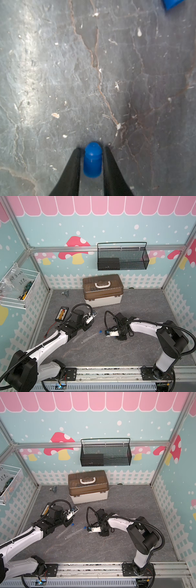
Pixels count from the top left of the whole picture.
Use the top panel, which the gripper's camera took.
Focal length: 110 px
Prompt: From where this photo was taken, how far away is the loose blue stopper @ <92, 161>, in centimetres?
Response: about 9.0 centimetres

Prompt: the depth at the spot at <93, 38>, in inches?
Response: about 3.2 inches

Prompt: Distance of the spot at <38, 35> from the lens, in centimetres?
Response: about 7.5 centimetres

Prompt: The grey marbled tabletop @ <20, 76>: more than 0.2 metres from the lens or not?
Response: no

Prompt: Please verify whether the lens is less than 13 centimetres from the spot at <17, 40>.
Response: yes

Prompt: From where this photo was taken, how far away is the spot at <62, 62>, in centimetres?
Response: about 8.1 centimetres

